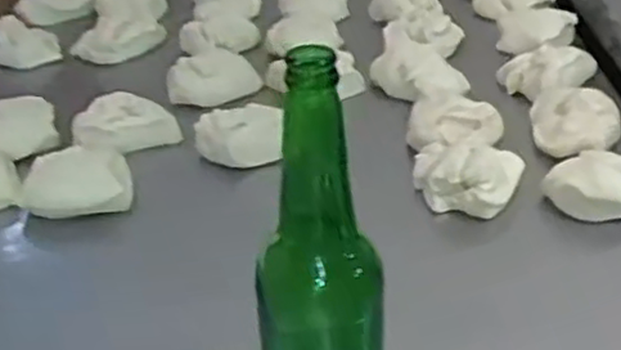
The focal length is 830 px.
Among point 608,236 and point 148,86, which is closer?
point 608,236

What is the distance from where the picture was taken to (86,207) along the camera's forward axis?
0.757 meters

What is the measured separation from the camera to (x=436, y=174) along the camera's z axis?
763mm

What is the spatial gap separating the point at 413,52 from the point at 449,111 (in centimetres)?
16.1

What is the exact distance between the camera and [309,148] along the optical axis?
436 mm

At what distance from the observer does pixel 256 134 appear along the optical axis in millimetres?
832

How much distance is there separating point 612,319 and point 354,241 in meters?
0.352

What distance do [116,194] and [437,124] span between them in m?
0.323

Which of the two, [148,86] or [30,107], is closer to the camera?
[30,107]

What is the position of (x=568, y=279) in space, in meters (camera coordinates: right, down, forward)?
(0.233, 0.094, 0.740)

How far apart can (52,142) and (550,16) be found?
636 millimetres

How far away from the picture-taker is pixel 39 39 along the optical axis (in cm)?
102.3

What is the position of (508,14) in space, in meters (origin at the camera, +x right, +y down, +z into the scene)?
(0.260, -0.210, 1.083)

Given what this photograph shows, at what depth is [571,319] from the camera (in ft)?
2.378

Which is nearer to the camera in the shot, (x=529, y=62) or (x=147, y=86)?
(x=529, y=62)

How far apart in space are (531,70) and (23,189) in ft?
1.833

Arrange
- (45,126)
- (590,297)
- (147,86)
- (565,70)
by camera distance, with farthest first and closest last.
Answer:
(147,86) > (565,70) > (45,126) > (590,297)

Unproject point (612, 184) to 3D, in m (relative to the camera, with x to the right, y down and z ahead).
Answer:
(0.268, 0.009, 0.730)

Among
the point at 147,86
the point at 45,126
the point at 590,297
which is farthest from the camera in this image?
the point at 147,86

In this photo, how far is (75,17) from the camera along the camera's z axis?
1.137 metres

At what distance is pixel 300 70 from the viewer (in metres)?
0.407

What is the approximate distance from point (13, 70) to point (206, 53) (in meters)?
0.251

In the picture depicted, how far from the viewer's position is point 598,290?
2.400 ft
